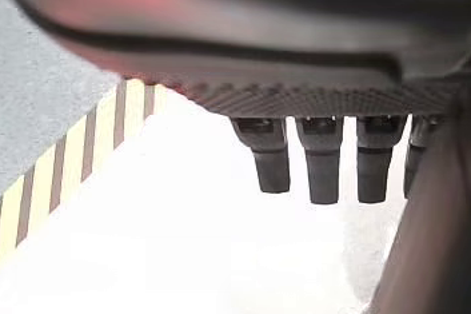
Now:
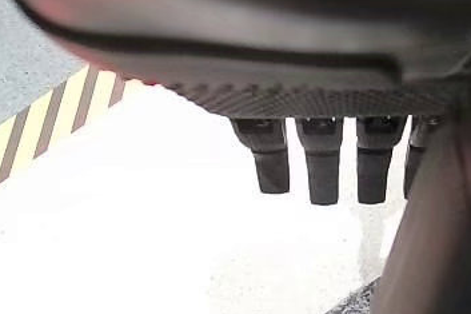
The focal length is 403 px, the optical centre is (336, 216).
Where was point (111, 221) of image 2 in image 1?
[103, 294]
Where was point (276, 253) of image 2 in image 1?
[271, 296]
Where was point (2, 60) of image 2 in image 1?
out of view
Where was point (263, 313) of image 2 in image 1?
out of view
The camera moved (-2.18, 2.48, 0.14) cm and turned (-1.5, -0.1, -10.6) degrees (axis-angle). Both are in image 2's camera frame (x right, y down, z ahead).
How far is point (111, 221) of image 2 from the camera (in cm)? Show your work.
In image 1: (103, 294)
Lens distortion: small
With the camera's turn undone = (103, 294) rotated by (1.5, 0.1, 10.6) degrees = (95, 239)
Shift in y = 239 − 221 = 18 px
Pixels from centre = 239 − 216 = 23 px
Depth = (focal length × move down − pixels from centre × move ahead) ÷ shift = (403 × 2.48 − 23 × 0.14) ÷ 18 = (999.44 − 3.22) ÷ 18 = 996.22 ÷ 18 = 55.3 cm
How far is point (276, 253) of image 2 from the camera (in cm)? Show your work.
In image 1: (271, 296)
Lens distortion: small
With the camera's turn undone = (271, 296) rotated by (1.5, 0.1, 10.6) degrees = (259, 272)
Shift in y = 272 − 253 = 19 px
Pixels from centre = 272 − 216 = 56 px
Depth = (focal length × move down − pixels from centre × move ahead) ÷ shift = (403 × 2.48 − 56 × 0.14) ÷ 19 = (999.44 − 7.84) ÷ 19 = 991.6 ÷ 19 = 52.2 cm
